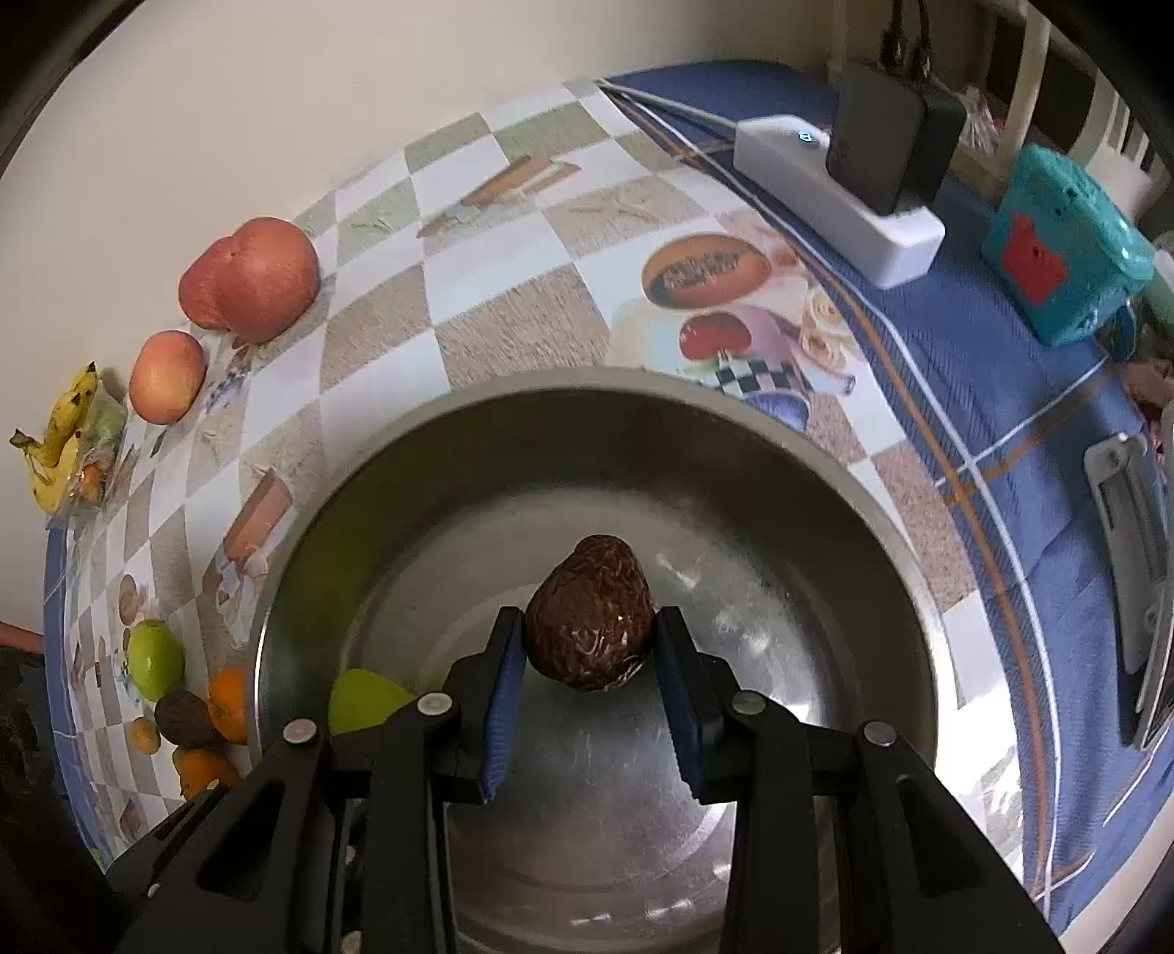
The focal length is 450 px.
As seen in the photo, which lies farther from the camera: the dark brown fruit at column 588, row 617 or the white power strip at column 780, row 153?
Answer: The white power strip
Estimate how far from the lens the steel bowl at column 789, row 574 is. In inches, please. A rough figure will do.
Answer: 5 in
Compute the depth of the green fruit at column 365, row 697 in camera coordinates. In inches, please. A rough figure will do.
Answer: 5 in
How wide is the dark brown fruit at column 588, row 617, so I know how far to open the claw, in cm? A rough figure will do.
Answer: 4 cm
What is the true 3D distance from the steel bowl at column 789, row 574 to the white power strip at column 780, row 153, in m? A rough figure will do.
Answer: 0.19 m
